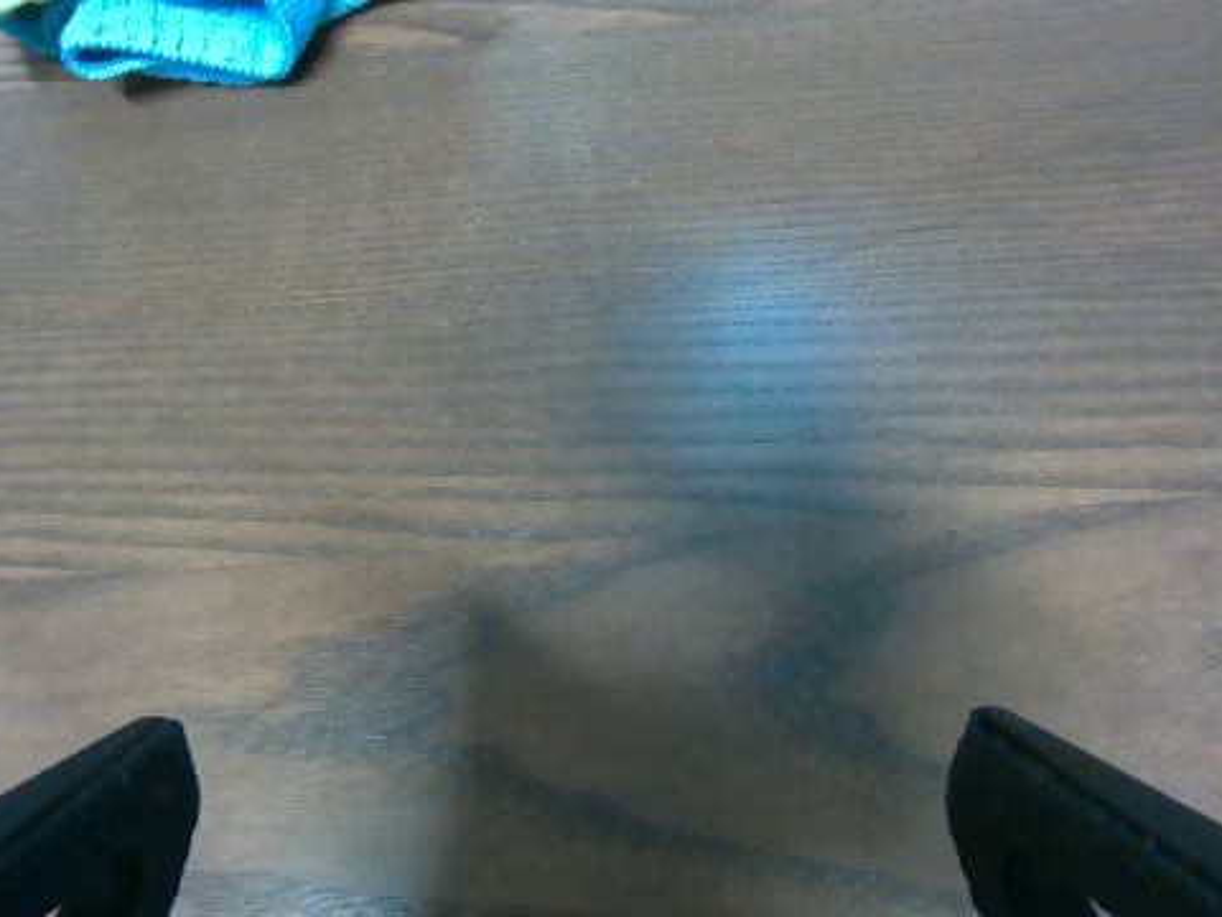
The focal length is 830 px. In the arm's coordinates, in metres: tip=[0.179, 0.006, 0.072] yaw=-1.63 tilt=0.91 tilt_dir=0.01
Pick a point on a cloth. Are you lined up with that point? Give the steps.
Cloth: at (230, 42)
Going straight down, the gripper lands at: (586, 801)
Offset right in the picture ≈ -0.108 m
Offset up in the picture ≈ 0.219 m
Picture right, in the arm's axes = (cos(yaw), sin(yaw)) = (cos(-1.63), sin(-1.63)) = (-0.059, -0.998)
Picture up, in the arm's axes = (-sin(yaw), cos(yaw)) = (0.998, -0.059)
Move = offset right × picture right + offset up × picture up = -0.108 × (-0.059, -0.998) + 0.219 × (0.998, -0.059) = (0.225, 0.095) m
New position = tip + move = (0.179, 0.006) + (0.225, 0.095) = (0.404, 0.101) m
Distance to move = √(0.225² + 0.095²) = 0.244 m
Lined up (within 0.02 m)? 0.244 ≥ 0.02, so no
